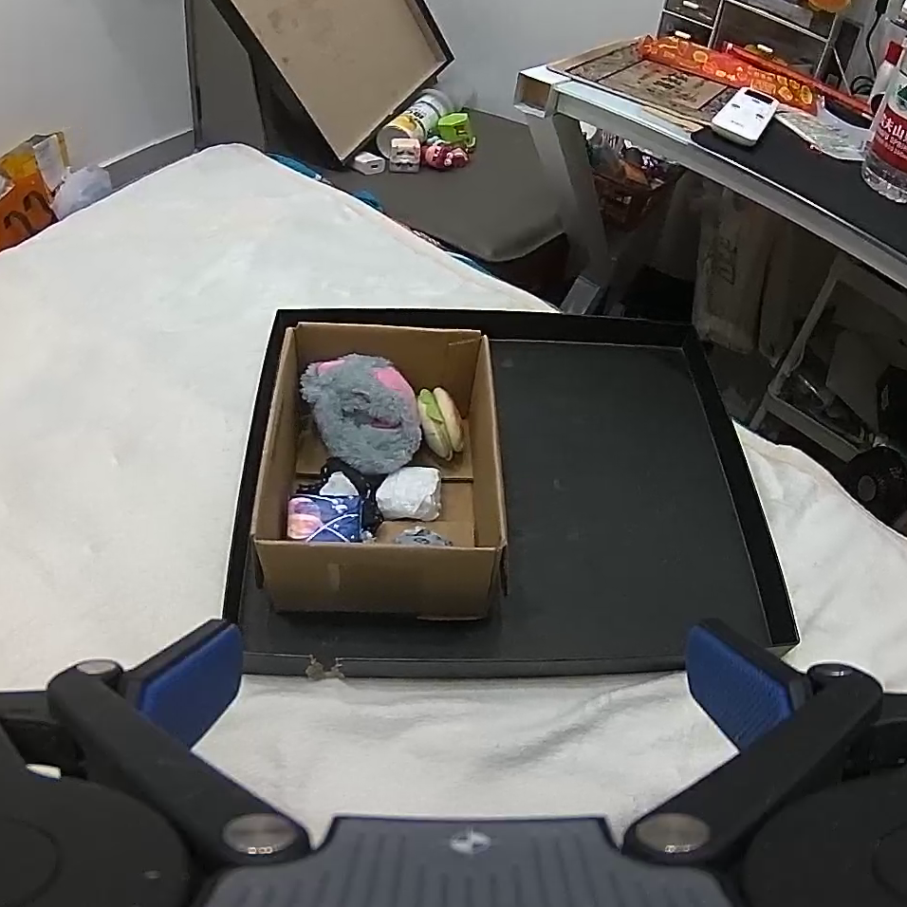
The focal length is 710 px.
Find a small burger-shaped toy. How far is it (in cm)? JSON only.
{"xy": [443, 421], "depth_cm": 53.4}
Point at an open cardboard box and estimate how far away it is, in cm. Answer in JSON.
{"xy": [381, 571], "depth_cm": 42.3}
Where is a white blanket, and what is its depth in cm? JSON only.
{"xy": [49, 415], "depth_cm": 56.7}
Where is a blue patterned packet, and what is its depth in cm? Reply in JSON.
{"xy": [324, 516], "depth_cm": 47.4}
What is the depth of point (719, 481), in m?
0.593
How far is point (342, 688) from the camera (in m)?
0.445
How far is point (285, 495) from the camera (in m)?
0.488
